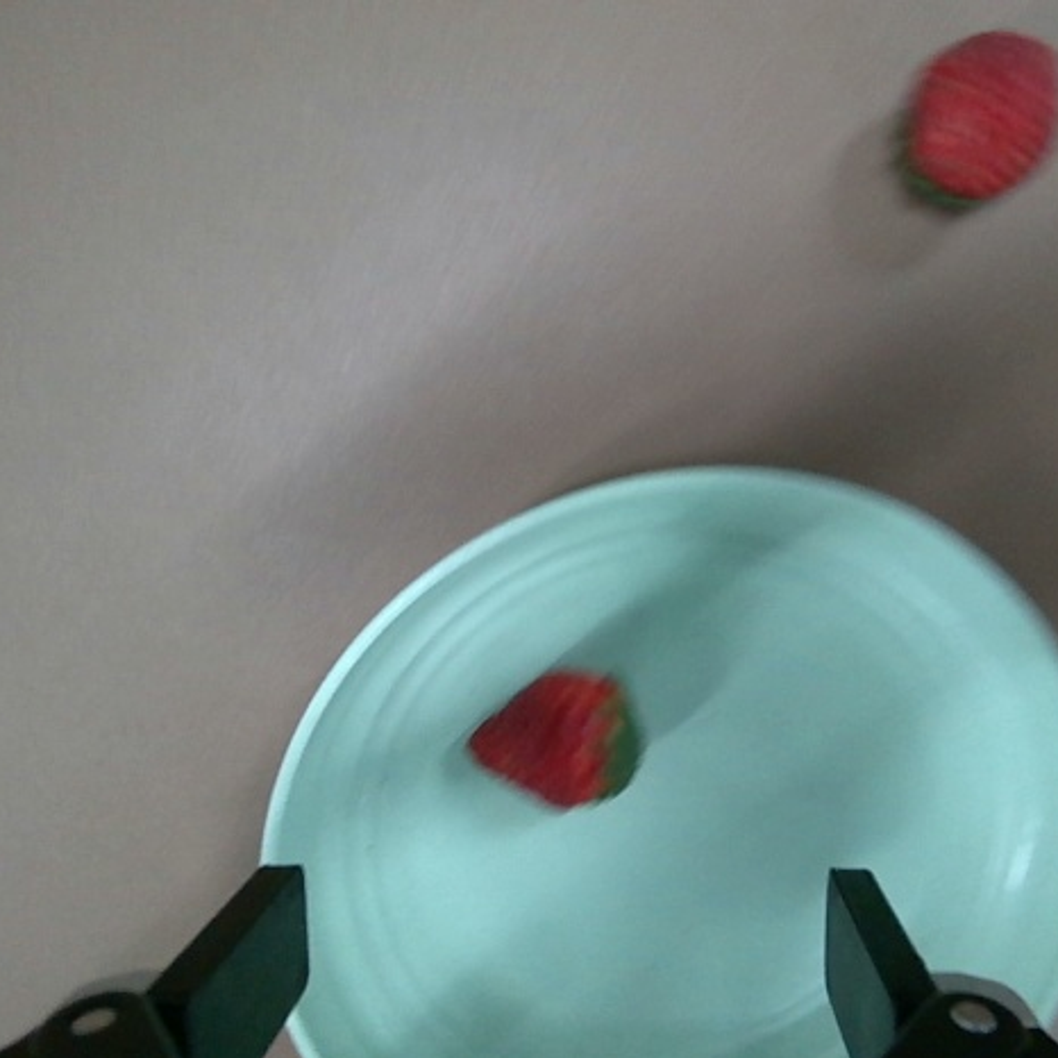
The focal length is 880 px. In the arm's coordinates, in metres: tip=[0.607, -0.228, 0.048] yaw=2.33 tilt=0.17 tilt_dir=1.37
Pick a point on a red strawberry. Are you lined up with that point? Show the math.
Red strawberry: pixel (564, 739)
Where the gripper would land: (565, 816)
Offset right in the picture ≈ 0.000 m
Offset up in the picture ≈ 0.016 m
Picture right, in the arm's axes = (cos(yaw), sin(yaw)) = (cos(2.33), sin(2.33)) = (-0.688, 0.725)
Picture up, in the arm's axes = (-sin(yaw), cos(yaw)) = (-0.725, -0.688)
Move = offset right * picture right + offset up * picture up = 0.000 * (-0.688, 0.725) + 0.016 * (-0.725, -0.688) = (-0.012, -0.011) m
New position = tip + move = (0.607, -0.228) + (-0.012, -0.011) = (0.595, -0.239) m
Distance to move = sqrt((-0.012)^2 + (-0.011)^2) = 0.016 m
Lined up (within 0.02 m)? 0.016 < 0.02, so yes
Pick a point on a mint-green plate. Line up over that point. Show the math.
Mint-green plate: pixel (852, 693)
Where the gripper would land: (565, 816)
Offset right in the picture ≈ 0.072 m
Offset up in the picture ≈ 0.014 m
Picture right, in the arm's axes = (cos(yaw), sin(yaw)) = (cos(2.33), sin(2.33)) = (-0.688, 0.725)
Picture up, in the arm's axes = (-sin(yaw), cos(yaw)) = (-0.725, -0.688)
Move = offset right * picture right + offset up * picture up = 0.072 * (-0.688, 0.725) + 0.014 * (-0.725, -0.688) = (-0.060, 0.043) m
New position = tip + move = (0.607, -0.228) + (-0.060, 0.043) = (0.547, -0.185) m
Distance to move = sqrt((-0.060)^2 + 0.043^2) = 0.074 m
Already lined up (within 0.02 m)? 0.074 >= 0.02, so no
